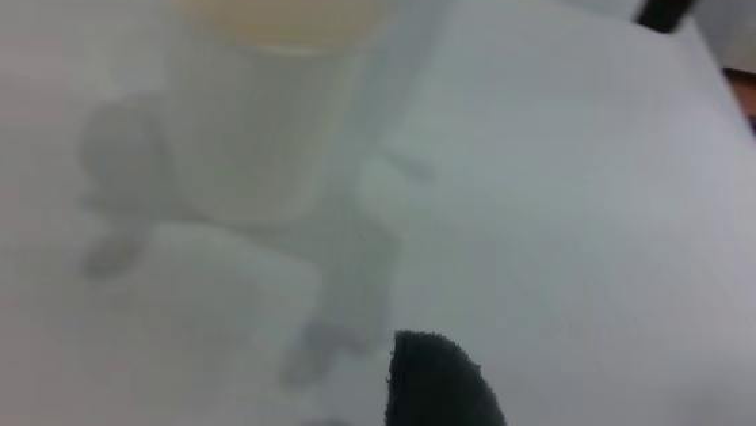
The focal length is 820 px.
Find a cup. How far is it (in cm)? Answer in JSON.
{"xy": [273, 16], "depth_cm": 26.9}
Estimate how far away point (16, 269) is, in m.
0.254
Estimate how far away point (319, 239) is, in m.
0.290
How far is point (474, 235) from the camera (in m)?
0.309
